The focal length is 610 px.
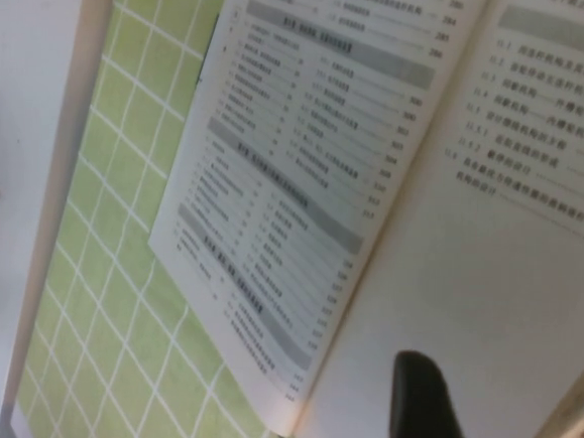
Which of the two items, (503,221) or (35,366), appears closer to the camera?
(503,221)

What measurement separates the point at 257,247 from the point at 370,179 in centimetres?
7.2

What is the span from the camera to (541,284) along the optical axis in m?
0.19

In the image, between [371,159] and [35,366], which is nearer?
[371,159]

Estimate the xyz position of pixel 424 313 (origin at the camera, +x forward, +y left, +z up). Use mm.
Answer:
(222, -48, -34)

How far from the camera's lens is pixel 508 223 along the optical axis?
20.2 centimetres

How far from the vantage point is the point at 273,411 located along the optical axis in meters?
0.27

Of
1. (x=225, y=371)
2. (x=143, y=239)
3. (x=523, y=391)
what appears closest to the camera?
(x=523, y=391)

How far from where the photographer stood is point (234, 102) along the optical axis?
0.31 m

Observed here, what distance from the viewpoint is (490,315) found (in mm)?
204

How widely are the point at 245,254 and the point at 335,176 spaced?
0.218 ft

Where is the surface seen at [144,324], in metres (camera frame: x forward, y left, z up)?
(0.367, 0.089, -0.064)

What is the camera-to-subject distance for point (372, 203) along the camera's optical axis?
23.4 centimetres

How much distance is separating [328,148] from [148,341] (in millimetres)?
181

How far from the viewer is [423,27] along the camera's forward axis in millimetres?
222

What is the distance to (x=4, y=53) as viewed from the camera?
52.8 cm

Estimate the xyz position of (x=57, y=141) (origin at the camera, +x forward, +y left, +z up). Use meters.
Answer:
(0.450, 0.171, 0.057)

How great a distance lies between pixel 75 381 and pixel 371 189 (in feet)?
0.97

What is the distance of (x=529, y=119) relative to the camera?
20.0 cm

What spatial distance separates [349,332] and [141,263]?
0.560 ft

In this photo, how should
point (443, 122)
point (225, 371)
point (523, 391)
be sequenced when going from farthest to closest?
point (225, 371), point (443, 122), point (523, 391)

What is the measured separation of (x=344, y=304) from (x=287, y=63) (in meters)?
0.11

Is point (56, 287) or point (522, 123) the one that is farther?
point (56, 287)
